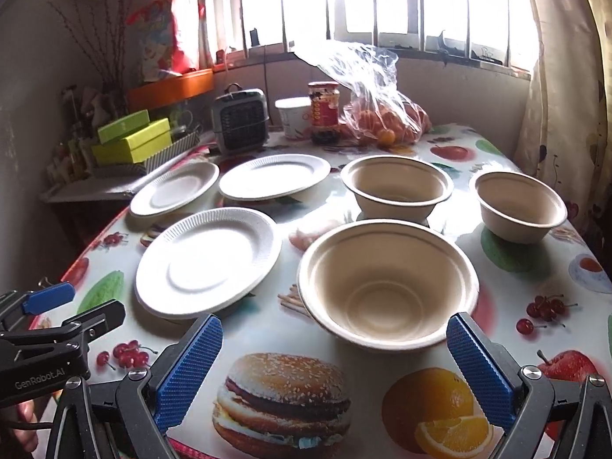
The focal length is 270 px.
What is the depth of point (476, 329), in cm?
8.8
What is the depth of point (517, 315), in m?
0.20
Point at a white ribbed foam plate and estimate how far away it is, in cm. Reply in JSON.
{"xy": [213, 257], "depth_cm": 27.9}
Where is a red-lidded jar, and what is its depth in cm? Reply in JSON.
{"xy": [324, 94], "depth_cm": 49.6}
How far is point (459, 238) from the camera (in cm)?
28.8
